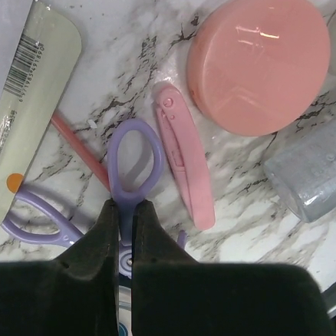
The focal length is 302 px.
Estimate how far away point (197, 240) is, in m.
0.17
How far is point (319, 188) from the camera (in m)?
0.13
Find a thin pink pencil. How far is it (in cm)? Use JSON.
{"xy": [78, 148], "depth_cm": 13.2}
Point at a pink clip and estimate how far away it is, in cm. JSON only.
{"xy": [183, 156], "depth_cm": 14.0}
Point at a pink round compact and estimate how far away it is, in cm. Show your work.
Location: (259, 60)
Edges: (186, 64), (328, 64)
Size in the image = 328 - 186 = 142 px
True size ≈ 5.6 cm
Distance from the camera = focal length · true size / size in the image = 302 · 5.6 / 142 = 11.9 cm
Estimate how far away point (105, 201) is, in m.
0.14
